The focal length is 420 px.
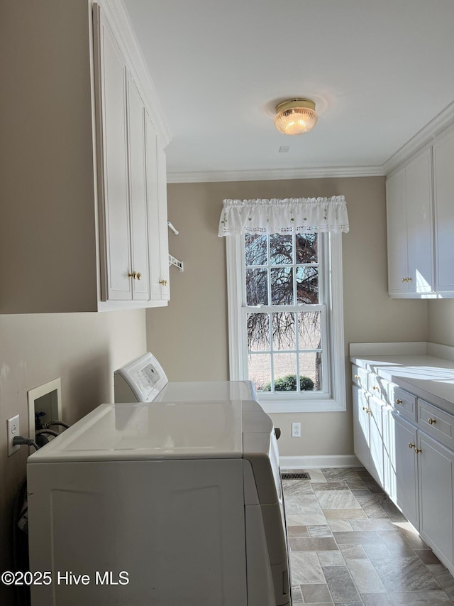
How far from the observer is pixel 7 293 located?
3.63 ft

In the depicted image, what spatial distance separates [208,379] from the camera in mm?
3297

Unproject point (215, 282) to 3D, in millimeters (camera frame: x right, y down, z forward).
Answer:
(-93, -164, 3316)

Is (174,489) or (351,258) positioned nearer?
(174,489)

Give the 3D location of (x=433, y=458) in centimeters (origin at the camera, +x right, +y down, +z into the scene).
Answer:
(101, 76, 203)

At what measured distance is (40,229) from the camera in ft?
3.65

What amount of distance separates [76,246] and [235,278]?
2.25 meters

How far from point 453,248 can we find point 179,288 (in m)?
1.93

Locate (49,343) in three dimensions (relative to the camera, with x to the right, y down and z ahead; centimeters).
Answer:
(-63, 14, 148)

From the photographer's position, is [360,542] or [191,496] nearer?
[191,496]

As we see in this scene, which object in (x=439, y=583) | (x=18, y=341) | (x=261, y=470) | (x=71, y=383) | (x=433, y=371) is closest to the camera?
(x=261, y=470)

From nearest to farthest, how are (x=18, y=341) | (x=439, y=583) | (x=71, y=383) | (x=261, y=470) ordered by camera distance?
(x=261, y=470) < (x=18, y=341) < (x=71, y=383) < (x=439, y=583)

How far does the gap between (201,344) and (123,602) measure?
7.69 ft

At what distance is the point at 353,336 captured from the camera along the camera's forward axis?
3.32 metres

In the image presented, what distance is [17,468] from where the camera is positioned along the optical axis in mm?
1251

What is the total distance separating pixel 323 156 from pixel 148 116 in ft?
5.25

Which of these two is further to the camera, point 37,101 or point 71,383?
point 71,383

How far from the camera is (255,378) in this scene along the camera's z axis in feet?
11.2

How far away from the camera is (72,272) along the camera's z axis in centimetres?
111

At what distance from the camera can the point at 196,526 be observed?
3.29 ft

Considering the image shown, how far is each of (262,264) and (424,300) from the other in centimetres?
131

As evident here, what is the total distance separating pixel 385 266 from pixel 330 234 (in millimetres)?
513

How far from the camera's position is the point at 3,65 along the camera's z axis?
111 centimetres
